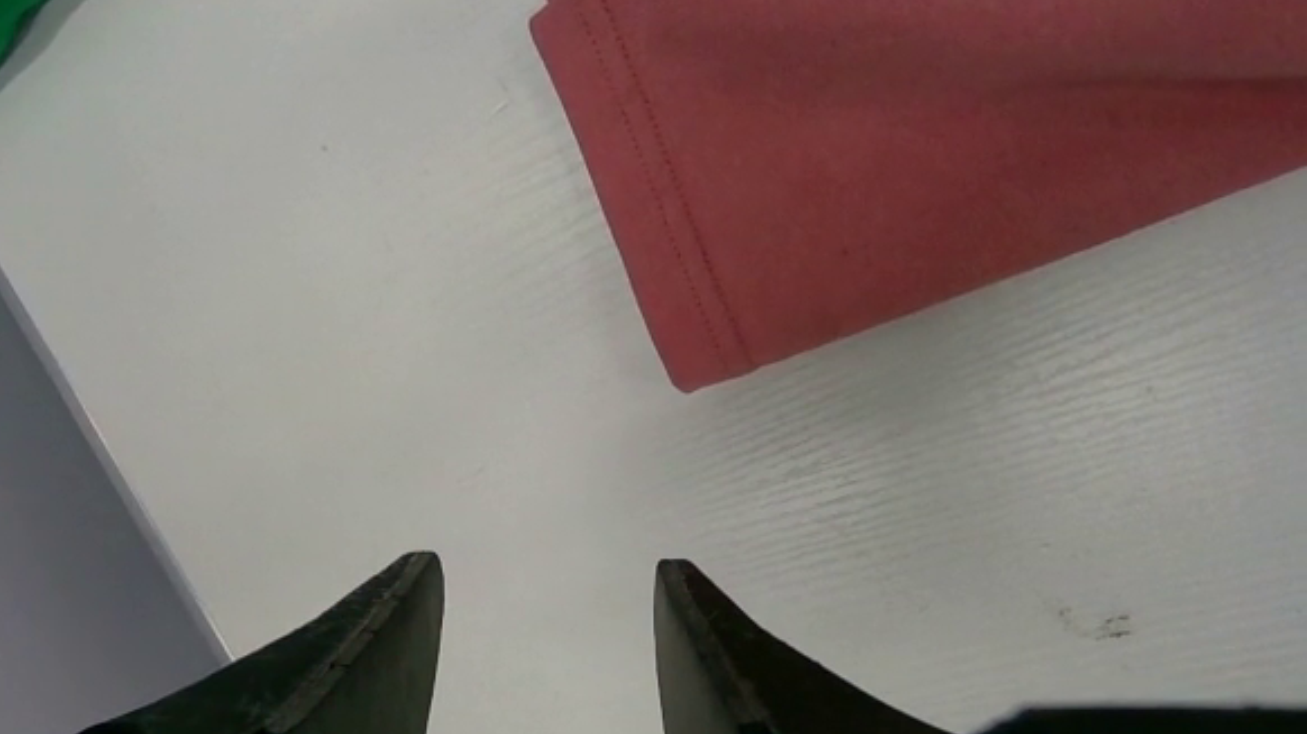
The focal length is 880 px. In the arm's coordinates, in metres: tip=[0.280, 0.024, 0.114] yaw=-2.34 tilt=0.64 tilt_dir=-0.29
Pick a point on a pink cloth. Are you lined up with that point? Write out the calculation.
Pink cloth: pixel (849, 122)
Spot straight below the gripper: (680, 424)
Offset right in the picture ≈ 0.038 m
Offset up in the picture ≈ 0.077 m
Picture right, in the arm's axes = (cos(yaw), sin(yaw)) = (cos(-2.34), sin(-2.34)) = (-0.696, -0.718)
Picture up, in the arm's axes = (-sin(yaw), cos(yaw)) = (0.718, -0.696)
Move = offset right × picture right + offset up × picture up = 0.038 × (-0.696, -0.718) + 0.077 × (0.718, -0.696) = (0.029, -0.081) m
New position = tip + move = (0.280, 0.024) + (0.029, -0.081) = (0.309, -0.057) m
Distance to move = √(0.029² + (-0.081)²) = 0.086 m
Lined up (within 0.02 m)? 0.086 ≥ 0.02, so no
